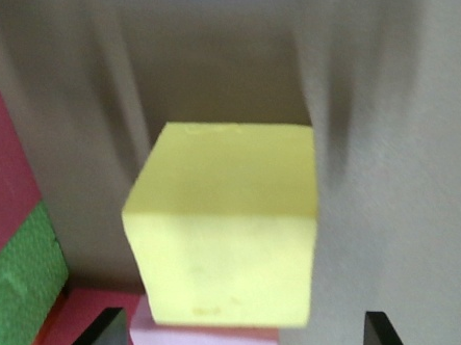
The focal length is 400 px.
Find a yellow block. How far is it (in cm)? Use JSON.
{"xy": [222, 227], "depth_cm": 12.5}
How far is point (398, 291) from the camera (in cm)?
23.0
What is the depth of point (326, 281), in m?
0.228
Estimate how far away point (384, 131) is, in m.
0.170
